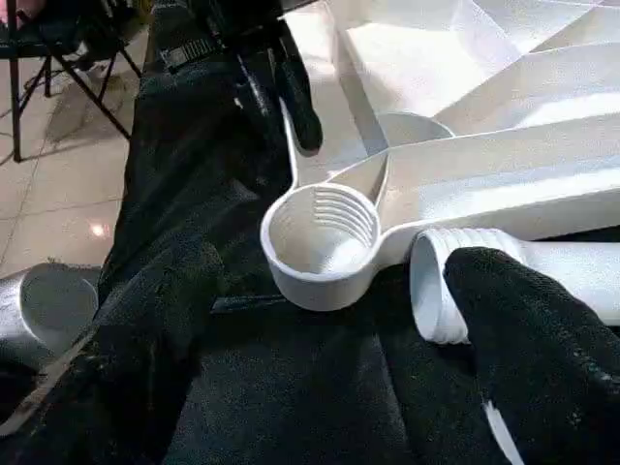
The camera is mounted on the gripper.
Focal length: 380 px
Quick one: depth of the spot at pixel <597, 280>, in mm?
152mm from the camera.
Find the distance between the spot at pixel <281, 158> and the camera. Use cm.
Estimated at 26cm.
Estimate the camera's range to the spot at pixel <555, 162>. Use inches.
Around 9in.
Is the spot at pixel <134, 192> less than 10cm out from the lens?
no
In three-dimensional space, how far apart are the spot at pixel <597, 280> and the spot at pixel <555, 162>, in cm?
The distance is about 10cm.
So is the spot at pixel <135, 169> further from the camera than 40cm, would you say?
no
